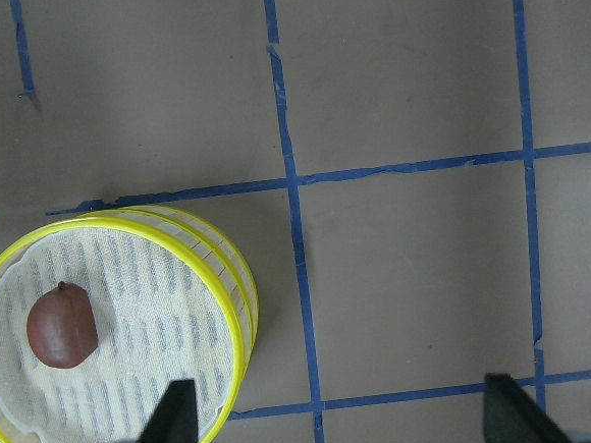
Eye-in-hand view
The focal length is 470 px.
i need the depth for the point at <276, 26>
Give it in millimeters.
Estimated at 456 mm.
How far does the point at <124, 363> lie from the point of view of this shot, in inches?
16.1 in.
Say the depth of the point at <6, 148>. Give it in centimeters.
47.3 cm, roughly.
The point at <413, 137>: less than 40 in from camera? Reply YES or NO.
YES.
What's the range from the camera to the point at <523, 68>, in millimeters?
Roughly 459 mm from the viewpoint.
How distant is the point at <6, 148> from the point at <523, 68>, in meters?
That's roughly 0.516 m.
